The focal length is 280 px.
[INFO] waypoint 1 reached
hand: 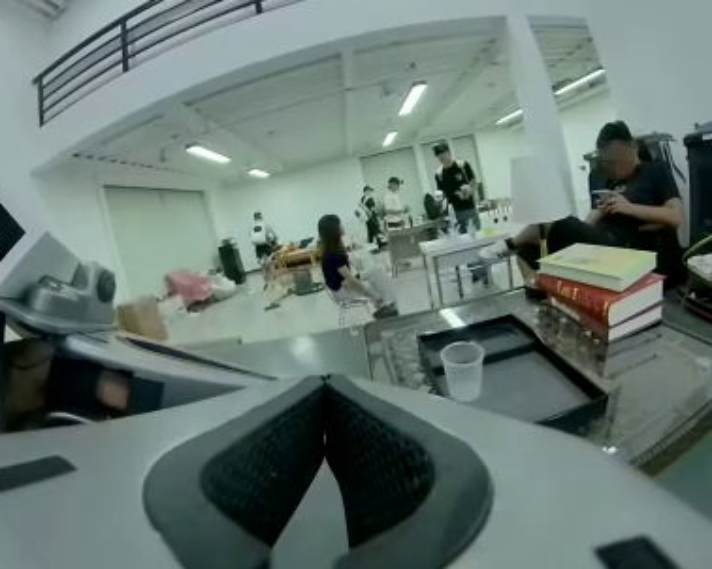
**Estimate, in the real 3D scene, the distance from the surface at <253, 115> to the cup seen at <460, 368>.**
Roughly 3.83 m.

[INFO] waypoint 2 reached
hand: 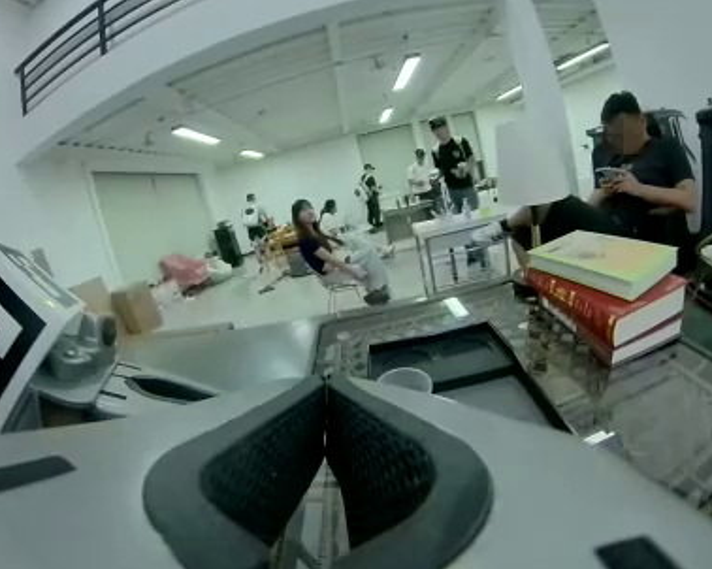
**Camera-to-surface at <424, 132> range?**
Roughly 4.43 m.

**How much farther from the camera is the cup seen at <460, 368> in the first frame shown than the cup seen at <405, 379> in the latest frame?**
0.07 m.

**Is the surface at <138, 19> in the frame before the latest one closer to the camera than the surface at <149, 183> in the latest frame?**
Yes.

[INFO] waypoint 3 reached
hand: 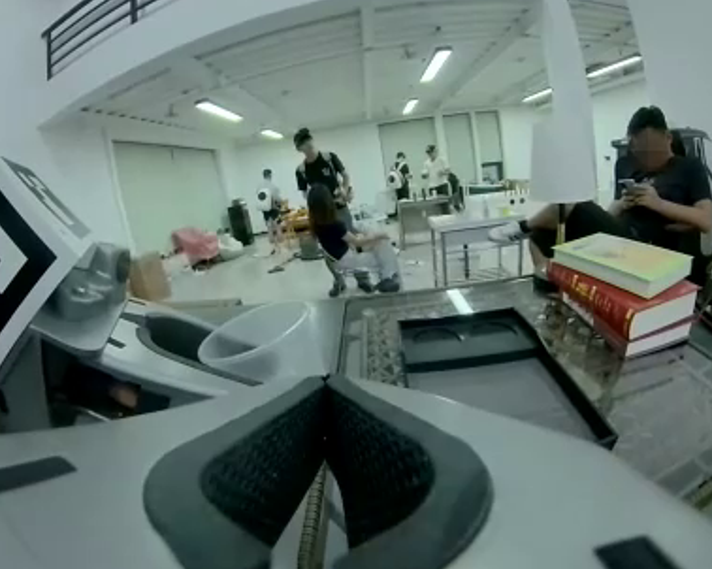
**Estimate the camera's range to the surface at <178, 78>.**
Roughly 2.34 m.

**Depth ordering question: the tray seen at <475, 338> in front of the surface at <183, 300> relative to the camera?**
Yes.

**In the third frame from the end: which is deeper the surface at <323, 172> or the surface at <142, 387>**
The surface at <323, 172>.

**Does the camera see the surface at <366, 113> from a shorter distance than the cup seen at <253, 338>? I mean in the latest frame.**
No.

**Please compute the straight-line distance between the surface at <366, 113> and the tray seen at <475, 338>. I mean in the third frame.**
Roughly 4.90 m.

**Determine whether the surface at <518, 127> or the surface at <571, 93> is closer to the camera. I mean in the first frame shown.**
The surface at <571, 93>.

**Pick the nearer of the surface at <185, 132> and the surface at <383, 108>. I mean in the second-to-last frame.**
The surface at <185, 132>.

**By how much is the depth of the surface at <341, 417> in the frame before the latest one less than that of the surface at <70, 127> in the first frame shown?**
1.69 m.

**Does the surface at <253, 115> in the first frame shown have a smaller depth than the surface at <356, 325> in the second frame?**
No.

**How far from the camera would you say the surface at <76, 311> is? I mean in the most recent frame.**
Roughly 0.09 m.

